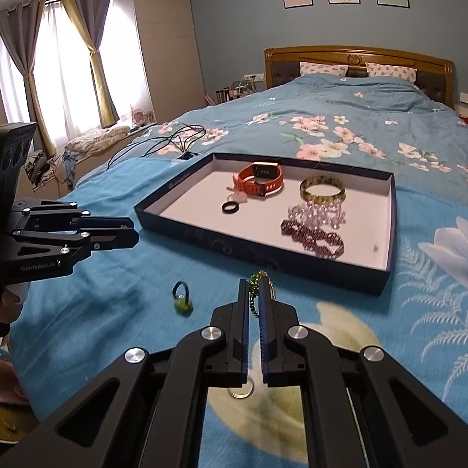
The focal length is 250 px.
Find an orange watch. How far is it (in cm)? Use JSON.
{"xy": [269, 172], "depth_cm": 35.8}
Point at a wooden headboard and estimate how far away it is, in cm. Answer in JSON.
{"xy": [282, 60], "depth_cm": 196.5}
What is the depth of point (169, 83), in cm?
227.1
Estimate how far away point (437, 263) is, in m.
0.193
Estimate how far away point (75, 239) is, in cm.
14.9
